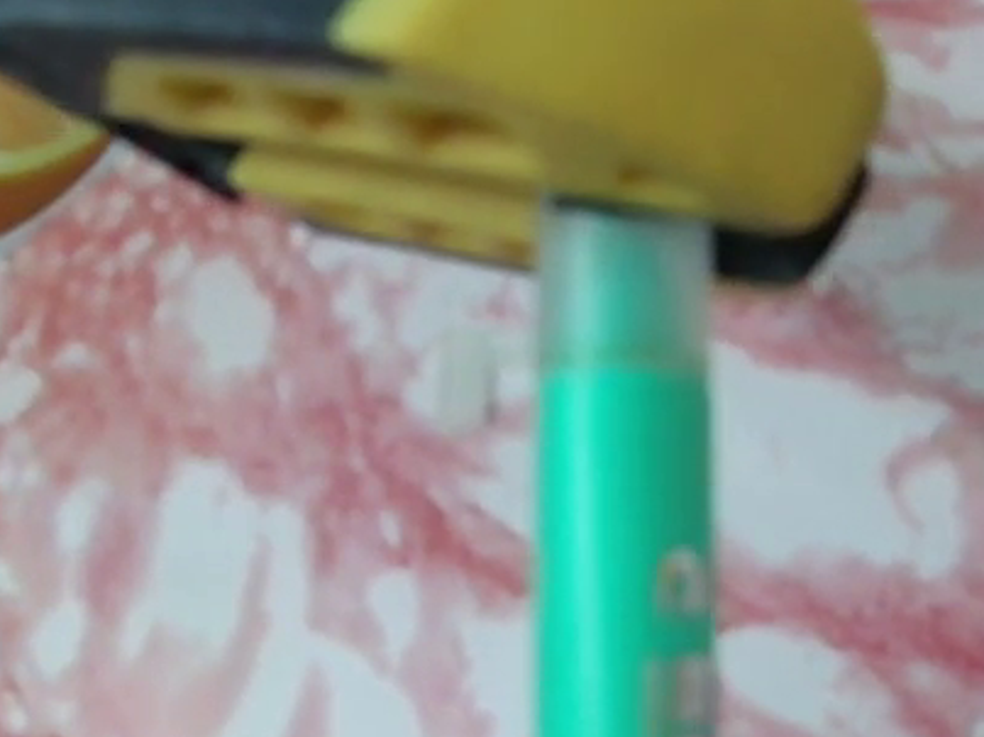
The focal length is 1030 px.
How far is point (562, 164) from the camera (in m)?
0.071
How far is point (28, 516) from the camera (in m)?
0.358
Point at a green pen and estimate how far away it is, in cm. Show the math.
Pixel: (623, 584)
Edge pixels: (538, 675), (714, 675)
Span in the image = 714 - 538 = 176 px
Actual span ≈ 1.4 cm
Depth = focal length · actual span / span in the image = 1030 · 1.4 / 176 = 8.2 cm
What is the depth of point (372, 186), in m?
0.096
